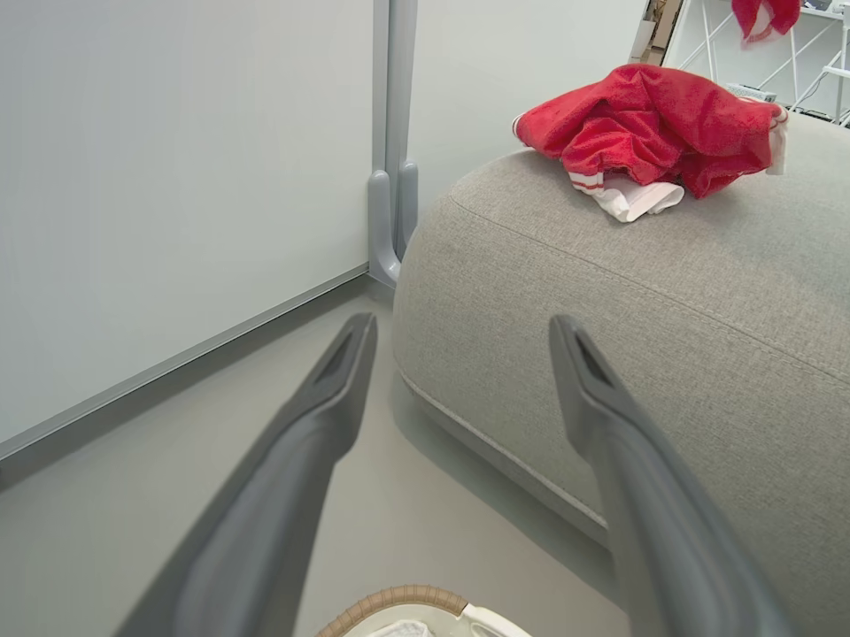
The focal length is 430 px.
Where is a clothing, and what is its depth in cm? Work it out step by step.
Location: (652, 126)
Opposite edges: (513, 124), (783, 135)
Size in the image = √((783 - 513)² + (135 - 124)²) = 270 px
Real size ≈ 23.1 cm
Depth = focal length × real size / size in the image = 430 × 23.1 / 270 = 36.8 cm
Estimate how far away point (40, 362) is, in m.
0.41
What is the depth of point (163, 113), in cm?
40.7
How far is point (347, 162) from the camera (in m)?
0.62
